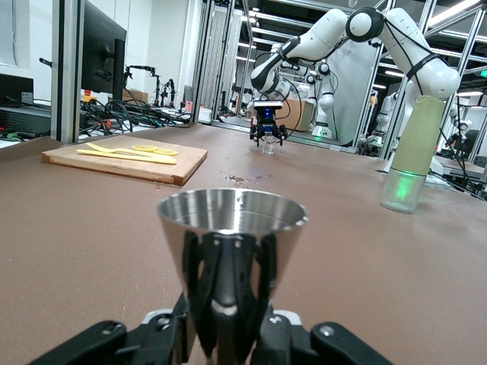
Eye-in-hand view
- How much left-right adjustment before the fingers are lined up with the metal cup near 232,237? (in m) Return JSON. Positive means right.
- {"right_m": 0.007}
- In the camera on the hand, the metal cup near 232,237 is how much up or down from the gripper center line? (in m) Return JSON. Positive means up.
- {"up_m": 0.055}
